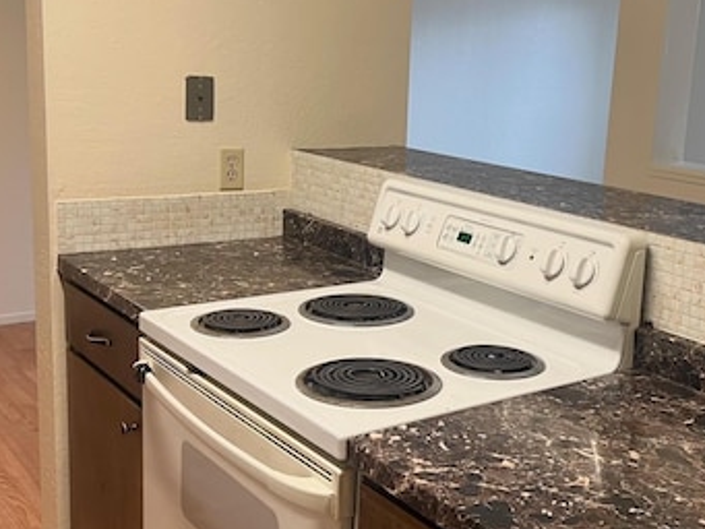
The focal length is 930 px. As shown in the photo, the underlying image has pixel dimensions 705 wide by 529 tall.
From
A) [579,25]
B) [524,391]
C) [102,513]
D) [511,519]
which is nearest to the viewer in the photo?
[511,519]

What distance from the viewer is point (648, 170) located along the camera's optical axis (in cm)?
371

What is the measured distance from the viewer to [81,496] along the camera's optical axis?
229cm

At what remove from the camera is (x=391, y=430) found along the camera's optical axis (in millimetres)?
1302

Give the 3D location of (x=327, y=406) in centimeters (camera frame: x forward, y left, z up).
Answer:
(139, 3, -21)

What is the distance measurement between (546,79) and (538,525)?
581 centimetres

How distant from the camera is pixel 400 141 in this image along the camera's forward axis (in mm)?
2753

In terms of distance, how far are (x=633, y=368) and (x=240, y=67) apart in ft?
4.40

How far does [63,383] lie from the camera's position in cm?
235

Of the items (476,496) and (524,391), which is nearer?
(476,496)

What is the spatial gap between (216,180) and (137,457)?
0.80 metres

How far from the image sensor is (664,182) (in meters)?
3.68

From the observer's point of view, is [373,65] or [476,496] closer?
[476,496]

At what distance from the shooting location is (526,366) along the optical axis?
156cm

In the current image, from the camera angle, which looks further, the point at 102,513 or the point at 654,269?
the point at 102,513

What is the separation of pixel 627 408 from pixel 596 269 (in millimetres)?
250

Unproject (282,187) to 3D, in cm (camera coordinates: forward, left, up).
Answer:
(256, 19, 21)

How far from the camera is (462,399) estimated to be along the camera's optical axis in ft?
4.67

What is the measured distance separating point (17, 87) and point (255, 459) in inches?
138

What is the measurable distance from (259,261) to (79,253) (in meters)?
0.42

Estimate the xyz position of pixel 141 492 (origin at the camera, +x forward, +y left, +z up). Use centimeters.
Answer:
(193, 42, -46)

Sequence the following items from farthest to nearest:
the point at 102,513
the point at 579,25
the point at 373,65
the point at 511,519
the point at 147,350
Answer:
the point at 579,25, the point at 373,65, the point at 102,513, the point at 147,350, the point at 511,519

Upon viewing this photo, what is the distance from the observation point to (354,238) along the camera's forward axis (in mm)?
2284
